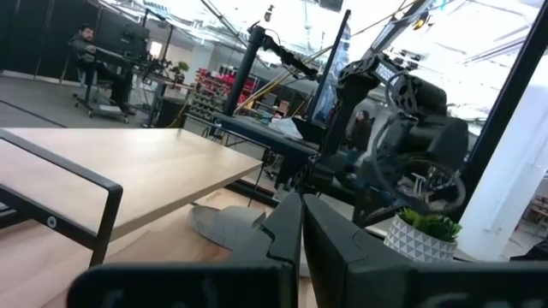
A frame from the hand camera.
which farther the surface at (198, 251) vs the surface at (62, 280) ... The surface at (198, 251).
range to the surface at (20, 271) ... 10 in.
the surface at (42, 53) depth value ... 132 in.
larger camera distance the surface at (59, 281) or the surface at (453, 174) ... The surface at (453, 174).
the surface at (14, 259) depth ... 11 in.
